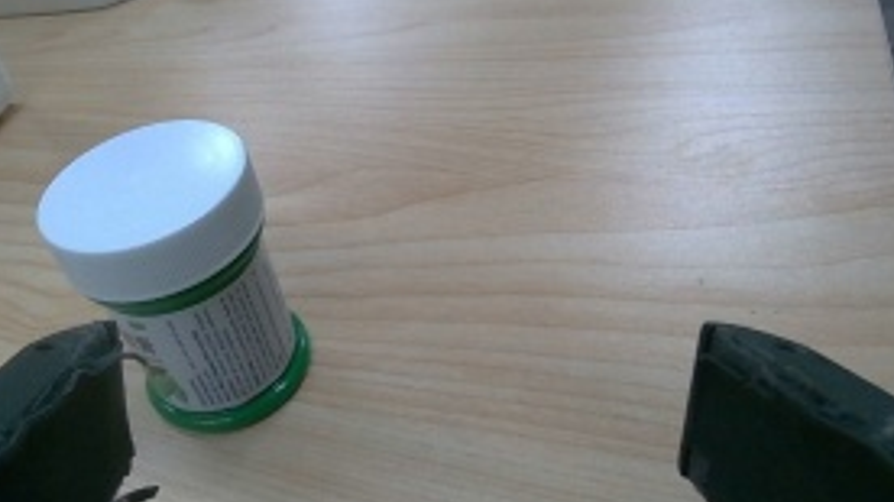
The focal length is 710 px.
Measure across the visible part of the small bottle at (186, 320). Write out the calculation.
True span ≈ 6.4 cm
Endpoints: (124, 133), (222, 428)
Apparent span = sqrt((222 - 124)^2 + (428 - 133)^2) = 311 px
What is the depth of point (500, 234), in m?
0.18
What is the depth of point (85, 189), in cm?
13.1
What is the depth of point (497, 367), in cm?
15.2
